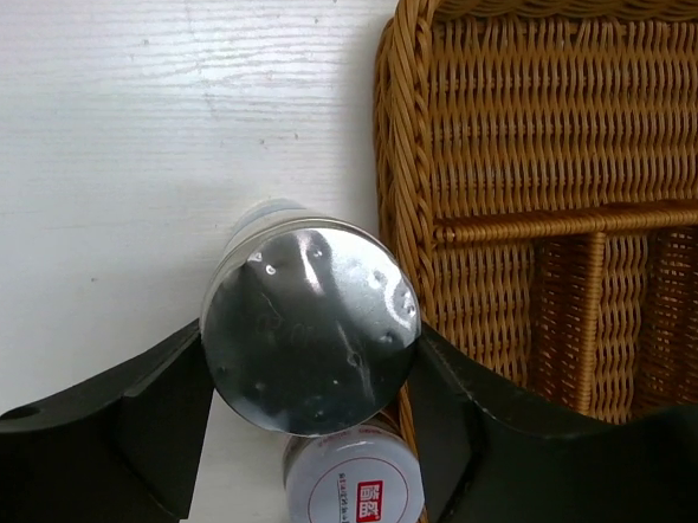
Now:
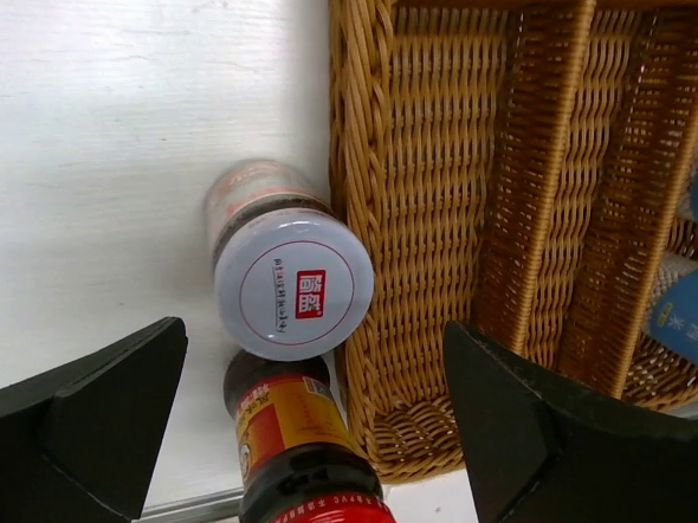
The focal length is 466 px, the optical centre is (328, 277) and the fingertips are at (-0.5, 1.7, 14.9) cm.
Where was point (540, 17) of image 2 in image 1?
[559, 240]
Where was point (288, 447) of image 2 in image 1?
out of view
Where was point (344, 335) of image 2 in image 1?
out of view
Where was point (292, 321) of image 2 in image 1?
out of view
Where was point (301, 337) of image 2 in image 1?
out of view
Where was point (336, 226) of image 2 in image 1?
[391, 443]
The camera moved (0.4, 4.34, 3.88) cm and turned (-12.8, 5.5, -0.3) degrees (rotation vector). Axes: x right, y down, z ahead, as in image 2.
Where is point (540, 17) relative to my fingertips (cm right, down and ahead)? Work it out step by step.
In image 1: (559, 240)
Lens distortion: small
With the camera's turn undone = (559, 240) rotated by (12.8, -5.5, 0.3) degrees = (514, 137)
Disparity in y = 137 - 17 = 120 px
Pixels from centre = 137 - 277 = -140 px
Depth = (focal length · move down - pixels from centre · move ahead) / disparity = (466 · 4.34 - (-140) · 3.88) / 120 = (2022.44 - (-543.2)) / 120 = 2565.64 / 120 = 21.4 cm
Right of the camera ≈ 9.8 cm
Down from the camera ≈ -12.2 cm
Offset = (right, down, depth) - fingertips = (9.8, -12.2, 21.4) - (-0.5, 1.7, 14.9) = (10.3, -13.9, 6.5) cm
Between the fingers? no
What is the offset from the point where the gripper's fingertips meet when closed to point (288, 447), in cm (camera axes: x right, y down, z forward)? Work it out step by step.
In image 1: out of view, so can't triangulate
Depth ≈ 20.8 cm
Right of the camera = (x - centre x) · depth / focal length = (288 - 328) · 20.8 / 466 = -1.8 cm
Down from the camera = (y - centre y) · depth / focal length = (447 - 277) · 20.8 / 466 = 7.6 cm
Offset = (right, down, depth) - fingertips = (-1.8, 7.6, 20.8) - (-0.5, 1.7, 14.9) = (-1.3, 5.9, 5.9) cm
Between the fingers? no
